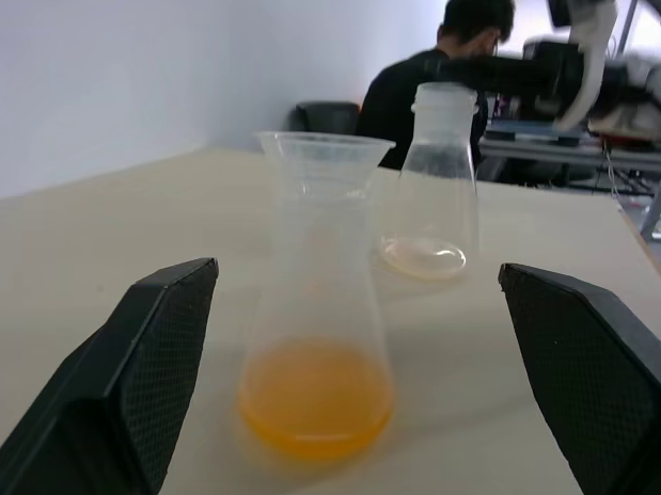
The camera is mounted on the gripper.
> distance from camera to the spot at <557, 320> in inches? Just the number.
3.0
> distance from camera to the spot at <398, 256> in inches? Just the number.
14.7
> distance from camera to the spot at <573, 428> in inches? Just the number.
2.7
> distance from camera to the spot at <625, 96> in inches? Just the number.
11.7
> distance from camera to the spot at <148, 401> in inches? Just the number.
2.5
> distance from camera to the spot at <634, 84> in inches? Just the number.
11.5
